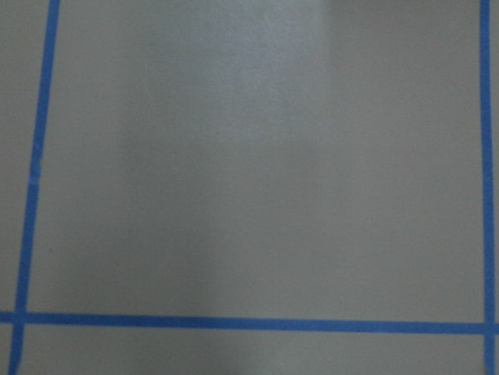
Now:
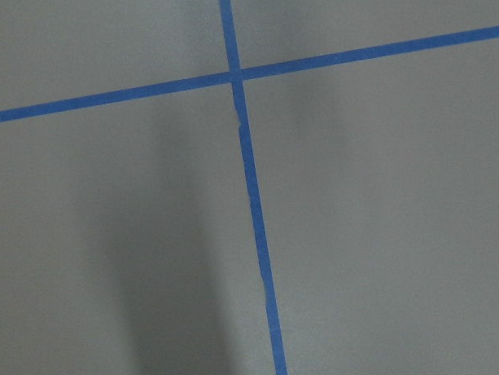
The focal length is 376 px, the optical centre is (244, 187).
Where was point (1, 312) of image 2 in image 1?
out of view
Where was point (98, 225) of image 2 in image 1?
out of view
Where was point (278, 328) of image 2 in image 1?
out of view
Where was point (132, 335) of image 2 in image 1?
out of view
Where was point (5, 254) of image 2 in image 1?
out of view
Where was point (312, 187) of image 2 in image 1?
out of view
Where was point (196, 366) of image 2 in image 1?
out of view
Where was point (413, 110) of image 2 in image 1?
out of view
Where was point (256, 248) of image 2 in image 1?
out of view
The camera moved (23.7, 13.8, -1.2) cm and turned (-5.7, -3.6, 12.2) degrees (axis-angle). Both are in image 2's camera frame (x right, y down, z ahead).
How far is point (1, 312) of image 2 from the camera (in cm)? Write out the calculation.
In image 1: out of view, so can't triangulate
Depth ≈ 35.2 cm
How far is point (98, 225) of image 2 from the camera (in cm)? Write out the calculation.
In image 1: out of view, so can't triangulate
Depth ≈ 34.8 cm
